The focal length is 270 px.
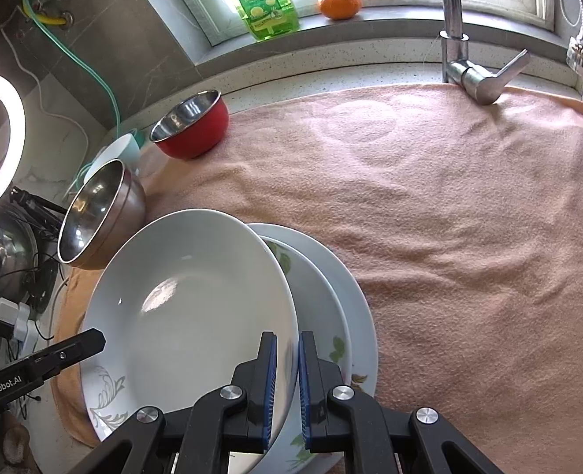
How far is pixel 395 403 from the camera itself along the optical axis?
13.7cm

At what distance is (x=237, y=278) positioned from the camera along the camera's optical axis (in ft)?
0.514

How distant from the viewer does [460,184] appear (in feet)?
0.647

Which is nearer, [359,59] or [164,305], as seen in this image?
[164,305]

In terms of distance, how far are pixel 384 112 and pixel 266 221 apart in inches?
7.09

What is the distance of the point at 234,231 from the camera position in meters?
0.154

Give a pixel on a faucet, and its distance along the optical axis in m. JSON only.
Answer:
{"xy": [474, 73], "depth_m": 0.213}

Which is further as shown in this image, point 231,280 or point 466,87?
point 466,87

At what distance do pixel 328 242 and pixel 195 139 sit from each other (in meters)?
0.209

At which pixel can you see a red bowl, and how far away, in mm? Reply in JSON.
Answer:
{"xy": [191, 126], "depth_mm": 283}

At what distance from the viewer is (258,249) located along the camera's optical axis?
0.467 feet

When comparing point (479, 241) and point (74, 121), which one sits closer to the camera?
point (479, 241)

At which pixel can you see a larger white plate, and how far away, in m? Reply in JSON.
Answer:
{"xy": [361, 310], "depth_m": 0.151}

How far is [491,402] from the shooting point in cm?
11.4

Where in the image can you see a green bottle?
(262,2)

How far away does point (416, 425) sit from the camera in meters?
0.057

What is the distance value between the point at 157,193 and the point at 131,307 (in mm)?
191

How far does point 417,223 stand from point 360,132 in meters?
0.122

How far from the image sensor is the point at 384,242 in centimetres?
19.6

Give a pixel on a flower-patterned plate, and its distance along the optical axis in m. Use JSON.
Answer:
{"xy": [324, 315], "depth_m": 0.147}

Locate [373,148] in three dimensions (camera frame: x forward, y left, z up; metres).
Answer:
(0.245, -0.078, 0.086)

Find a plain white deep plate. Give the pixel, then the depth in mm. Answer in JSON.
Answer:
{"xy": [191, 297], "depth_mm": 170}

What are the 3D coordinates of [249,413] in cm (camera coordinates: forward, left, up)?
(6.7, 1.2, -5.1)
